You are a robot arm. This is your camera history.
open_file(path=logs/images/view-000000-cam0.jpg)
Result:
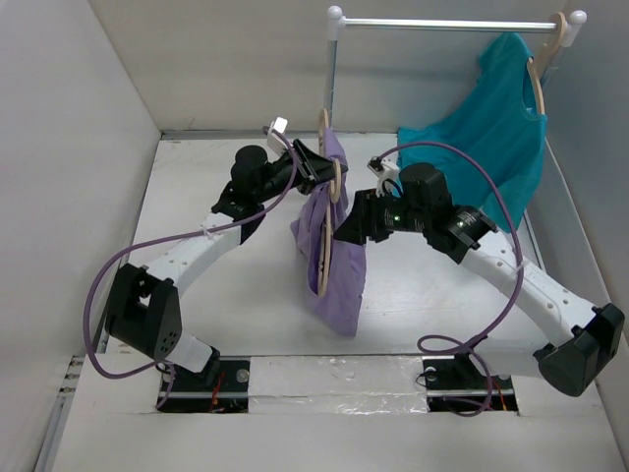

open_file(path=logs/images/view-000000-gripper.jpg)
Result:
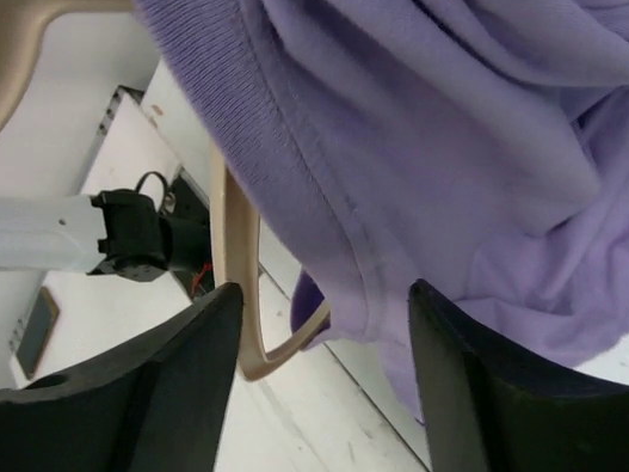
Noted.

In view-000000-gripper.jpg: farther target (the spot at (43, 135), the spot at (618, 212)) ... spot at (43, 135)
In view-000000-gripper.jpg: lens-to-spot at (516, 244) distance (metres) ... 0.31
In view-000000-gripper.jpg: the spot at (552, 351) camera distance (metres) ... 0.30
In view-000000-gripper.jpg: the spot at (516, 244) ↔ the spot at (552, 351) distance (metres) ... 0.07
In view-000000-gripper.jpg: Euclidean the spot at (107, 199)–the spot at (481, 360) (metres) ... 0.45
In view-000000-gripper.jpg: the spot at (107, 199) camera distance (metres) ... 0.46
